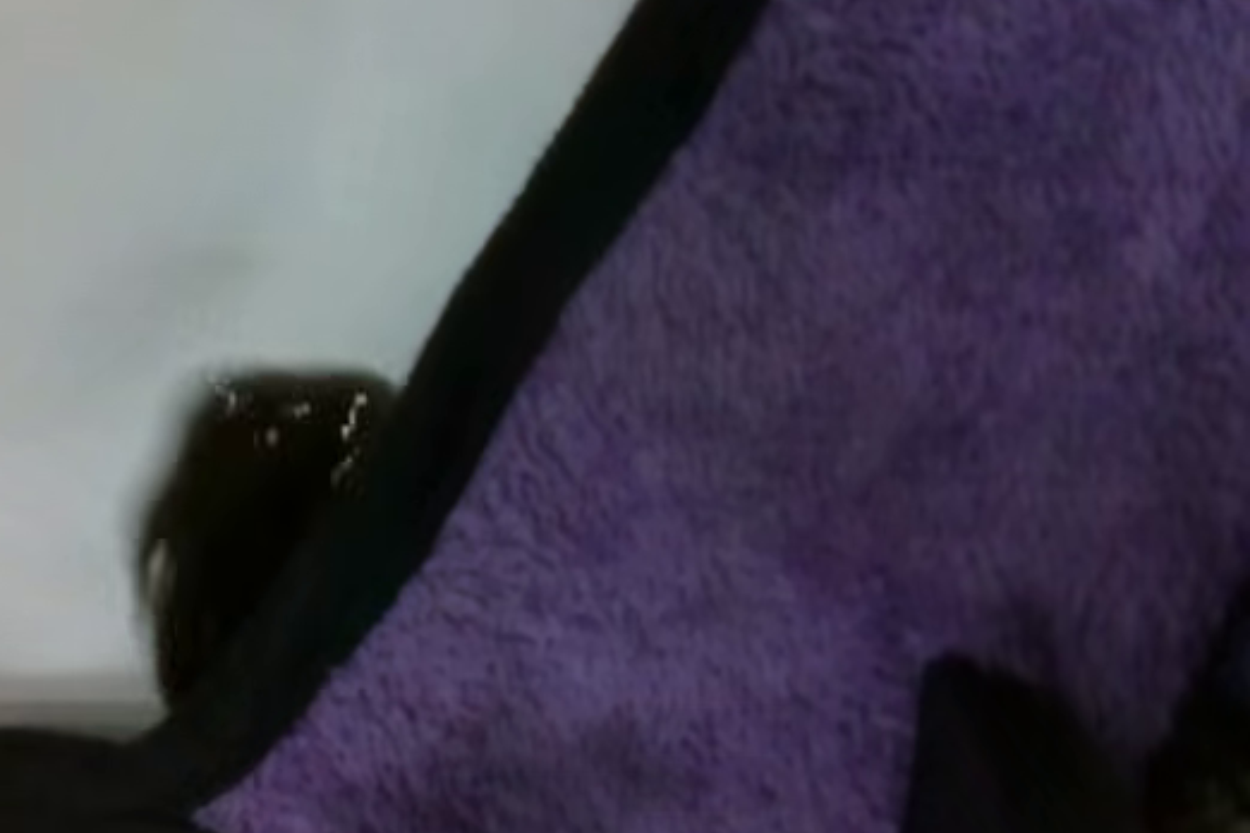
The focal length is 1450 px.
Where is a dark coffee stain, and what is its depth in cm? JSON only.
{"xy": [262, 491], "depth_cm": 13.5}
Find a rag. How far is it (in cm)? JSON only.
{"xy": [796, 444], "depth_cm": 13.5}
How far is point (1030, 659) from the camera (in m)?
0.131
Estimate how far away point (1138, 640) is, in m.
0.127
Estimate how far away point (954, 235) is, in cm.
13.0
